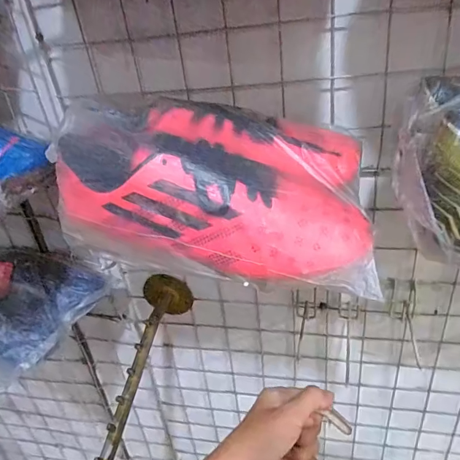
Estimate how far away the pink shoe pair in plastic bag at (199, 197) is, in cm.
35.3
